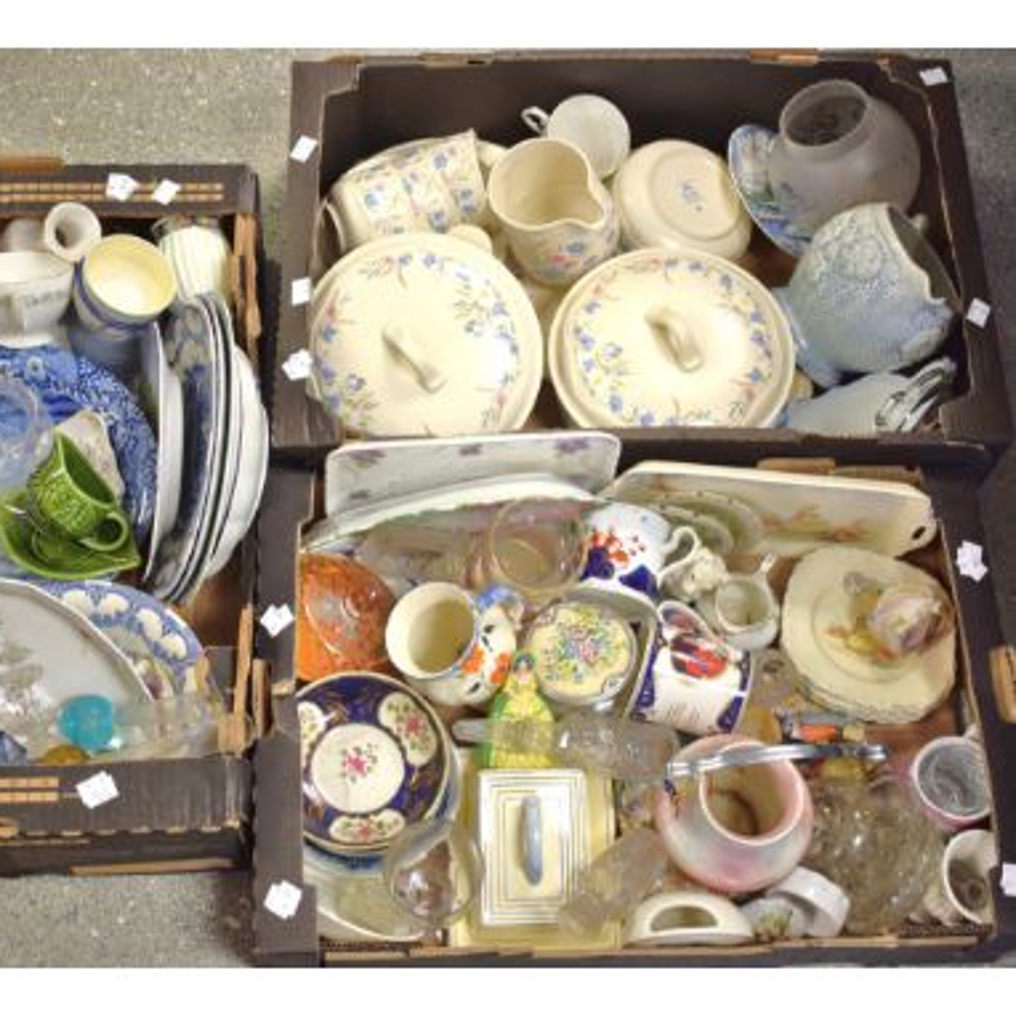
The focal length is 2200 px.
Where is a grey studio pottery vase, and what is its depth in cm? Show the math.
Position in the image: (868, 296)
Edges: (804, 371), (918, 230)
Size in the image = √((918 - 804)² + (371 - 230)²) = 181 px
True size ≈ 15.8 cm
Depth = focal length × true size / size in the image = 2200 × 15.8 / 181 = 192.0 cm
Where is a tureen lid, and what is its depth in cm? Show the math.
Position in the image: (671, 344)
Edges: (551, 339), (793, 349)
Size in the image = √((793 - 551)² + (349 - 339)²) = 242 px
True size ≈ 21.1 cm
Depth = focal length × true size / size in the image = 2200 × 21.1 / 242 = 191.8 cm
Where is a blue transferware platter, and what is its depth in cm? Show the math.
Position in the image: (224, 450)
Edges: (187, 599), (227, 307)
Size in the image = √((227 - 187)² + (599 - 307)²) = 295 px
True size ≈ 24.1 cm
Depth = focal length × true size / size in the image = 2200 × 24.1 / 295 = 179.7 cm
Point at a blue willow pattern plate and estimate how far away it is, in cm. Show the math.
Position in the image: (198, 442)
Edges: (168, 597), (200, 301)
Size in the image = √((200 - 168)² + (597 - 301)²) = 298 px
True size ≈ 24.8 cm
Depth = focal length × true size / size in the image = 2200 × 24.8 / 298 = 183.1 cm
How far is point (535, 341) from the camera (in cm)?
191.4
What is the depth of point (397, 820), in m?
1.829
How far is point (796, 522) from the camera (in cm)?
189.6
